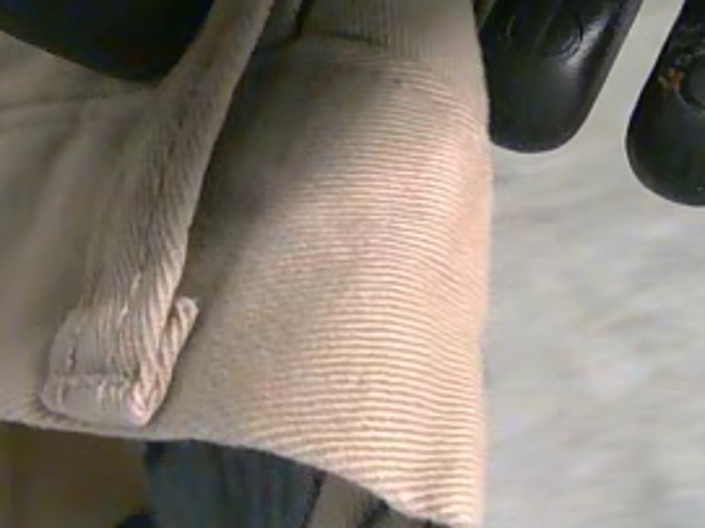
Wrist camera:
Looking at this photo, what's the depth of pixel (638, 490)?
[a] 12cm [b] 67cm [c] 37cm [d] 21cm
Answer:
[b]
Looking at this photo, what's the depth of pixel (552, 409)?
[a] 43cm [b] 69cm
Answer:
[b]
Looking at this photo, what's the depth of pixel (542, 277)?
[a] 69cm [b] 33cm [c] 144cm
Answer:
[a]
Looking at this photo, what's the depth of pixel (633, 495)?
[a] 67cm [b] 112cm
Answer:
[a]
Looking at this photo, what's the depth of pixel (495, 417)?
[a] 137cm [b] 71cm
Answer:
[b]
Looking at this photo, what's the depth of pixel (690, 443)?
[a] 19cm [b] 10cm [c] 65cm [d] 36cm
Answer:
[c]
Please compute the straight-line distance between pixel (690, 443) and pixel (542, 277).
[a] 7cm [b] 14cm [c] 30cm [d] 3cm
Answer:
[b]
